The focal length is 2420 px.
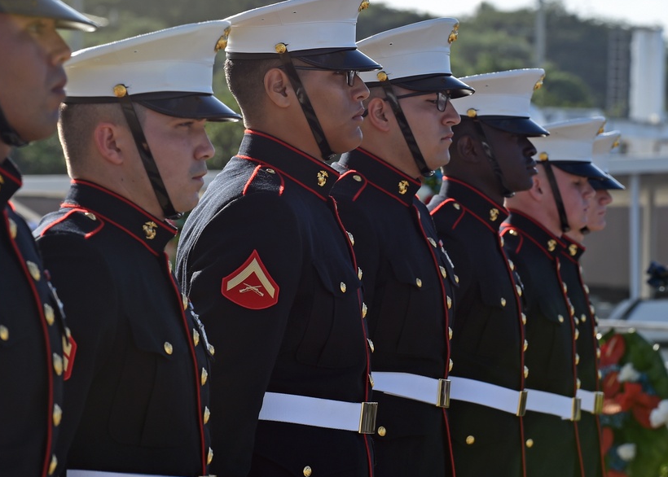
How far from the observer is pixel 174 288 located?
5657 millimetres

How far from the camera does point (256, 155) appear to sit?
279 inches

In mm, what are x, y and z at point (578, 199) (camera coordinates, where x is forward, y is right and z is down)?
(11035, 1117, -180)

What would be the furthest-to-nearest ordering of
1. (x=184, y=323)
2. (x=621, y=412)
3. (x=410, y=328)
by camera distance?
(x=621, y=412)
(x=410, y=328)
(x=184, y=323)

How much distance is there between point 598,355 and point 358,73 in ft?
11.2

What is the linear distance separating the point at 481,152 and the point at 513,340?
0.98 m

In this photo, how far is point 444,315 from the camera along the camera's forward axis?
26.4 ft

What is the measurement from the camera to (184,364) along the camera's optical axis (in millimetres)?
5483

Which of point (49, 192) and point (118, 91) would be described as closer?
point (118, 91)

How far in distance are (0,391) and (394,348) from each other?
3.58 m

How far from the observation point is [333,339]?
21.8 ft

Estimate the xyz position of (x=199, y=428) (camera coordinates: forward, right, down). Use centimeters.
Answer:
(554, -31, 44)

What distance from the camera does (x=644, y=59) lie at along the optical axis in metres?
63.6

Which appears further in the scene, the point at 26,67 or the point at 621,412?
the point at 621,412

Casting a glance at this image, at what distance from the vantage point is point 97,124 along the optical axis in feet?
18.7

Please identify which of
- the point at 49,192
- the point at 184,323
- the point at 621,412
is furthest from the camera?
the point at 49,192

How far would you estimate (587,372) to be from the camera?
10.8 meters

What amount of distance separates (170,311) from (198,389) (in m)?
0.19

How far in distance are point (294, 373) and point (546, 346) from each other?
349 cm

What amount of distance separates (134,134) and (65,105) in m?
0.21

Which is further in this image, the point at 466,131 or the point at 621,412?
the point at 621,412

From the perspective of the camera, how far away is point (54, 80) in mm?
4584

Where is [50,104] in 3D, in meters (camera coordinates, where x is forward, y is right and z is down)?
(4.57, -0.54, -0.25)
